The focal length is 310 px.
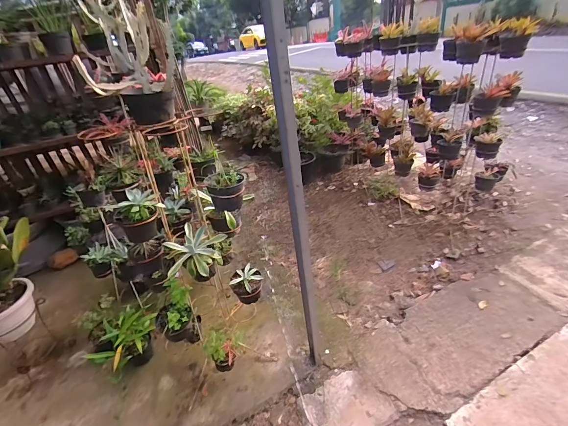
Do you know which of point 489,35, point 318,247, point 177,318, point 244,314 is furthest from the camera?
point 318,247

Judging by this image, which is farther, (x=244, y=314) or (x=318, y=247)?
(x=318, y=247)

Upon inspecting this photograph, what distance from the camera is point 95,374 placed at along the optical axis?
5.507ft

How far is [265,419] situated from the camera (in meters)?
1.434

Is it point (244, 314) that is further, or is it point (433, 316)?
point (244, 314)

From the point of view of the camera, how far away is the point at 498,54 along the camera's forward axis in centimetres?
160.6

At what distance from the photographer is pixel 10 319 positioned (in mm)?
1592

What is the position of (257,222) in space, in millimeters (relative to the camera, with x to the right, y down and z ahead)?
(-243, 84, 2844)

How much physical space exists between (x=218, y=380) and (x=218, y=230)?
2.675 feet

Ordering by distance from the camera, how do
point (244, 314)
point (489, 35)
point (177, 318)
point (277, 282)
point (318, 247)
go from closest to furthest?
point (177, 318), point (489, 35), point (244, 314), point (277, 282), point (318, 247)

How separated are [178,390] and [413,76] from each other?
7.936ft

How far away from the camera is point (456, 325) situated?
1.710 meters

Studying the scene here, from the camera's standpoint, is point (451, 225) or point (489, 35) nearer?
point (489, 35)

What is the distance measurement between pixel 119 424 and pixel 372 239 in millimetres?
1972

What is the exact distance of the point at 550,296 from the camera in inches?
72.54

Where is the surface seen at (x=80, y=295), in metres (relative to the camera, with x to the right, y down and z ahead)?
(-1.489, 0.602, 2.241)

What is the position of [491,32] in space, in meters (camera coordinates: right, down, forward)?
(1.061, -0.923, 1.570)

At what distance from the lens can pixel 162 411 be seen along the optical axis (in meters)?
1.487

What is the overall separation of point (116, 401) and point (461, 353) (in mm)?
1771

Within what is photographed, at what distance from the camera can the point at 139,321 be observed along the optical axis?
1807mm

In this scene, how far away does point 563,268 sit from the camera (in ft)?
6.538

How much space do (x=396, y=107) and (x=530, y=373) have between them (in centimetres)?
195.0

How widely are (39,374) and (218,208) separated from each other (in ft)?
5.252
